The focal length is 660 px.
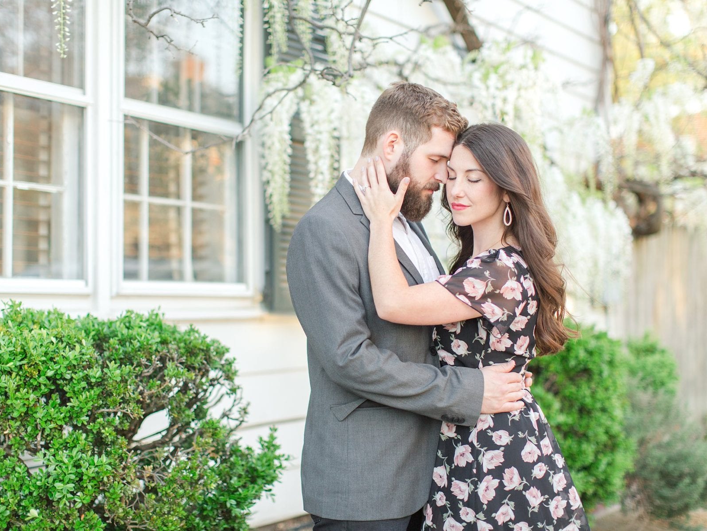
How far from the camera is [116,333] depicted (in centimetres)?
236

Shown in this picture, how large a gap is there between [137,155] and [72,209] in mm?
441

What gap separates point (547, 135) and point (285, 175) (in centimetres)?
270

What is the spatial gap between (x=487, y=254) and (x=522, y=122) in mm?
2318

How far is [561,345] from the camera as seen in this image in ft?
7.34

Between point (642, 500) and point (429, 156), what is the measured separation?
130 inches

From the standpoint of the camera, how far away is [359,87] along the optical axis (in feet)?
12.1

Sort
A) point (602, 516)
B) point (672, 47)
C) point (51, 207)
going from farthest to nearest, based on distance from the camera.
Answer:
point (672, 47)
point (602, 516)
point (51, 207)

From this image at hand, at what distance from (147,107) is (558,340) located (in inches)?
89.0

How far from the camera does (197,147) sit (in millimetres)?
3509

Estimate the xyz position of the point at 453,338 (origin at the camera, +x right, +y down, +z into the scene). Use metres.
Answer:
(0.32, 0.23, 2.11)

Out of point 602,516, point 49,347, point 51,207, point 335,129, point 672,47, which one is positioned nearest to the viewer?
point 49,347

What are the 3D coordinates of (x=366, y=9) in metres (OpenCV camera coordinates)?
(0.06, -1.20, 3.10)

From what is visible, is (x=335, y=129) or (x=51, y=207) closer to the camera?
(x=51, y=207)

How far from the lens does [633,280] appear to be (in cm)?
660

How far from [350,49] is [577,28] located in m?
3.73

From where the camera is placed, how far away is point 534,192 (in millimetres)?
2153

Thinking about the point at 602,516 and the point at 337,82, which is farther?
the point at 602,516

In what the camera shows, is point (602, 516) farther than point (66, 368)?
Yes

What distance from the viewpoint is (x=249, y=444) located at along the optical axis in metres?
3.56

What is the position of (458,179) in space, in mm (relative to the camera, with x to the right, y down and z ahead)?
(341, -279, 2147)

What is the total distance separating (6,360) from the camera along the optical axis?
1975mm

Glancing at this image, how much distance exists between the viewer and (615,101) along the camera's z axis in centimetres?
641
